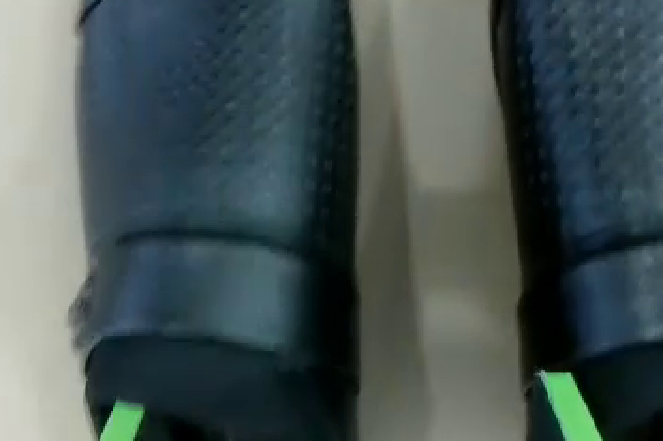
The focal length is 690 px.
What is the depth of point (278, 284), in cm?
15.4
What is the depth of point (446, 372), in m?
0.244
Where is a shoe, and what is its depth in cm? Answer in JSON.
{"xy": [218, 130], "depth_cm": 16.2}
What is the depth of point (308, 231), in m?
0.163
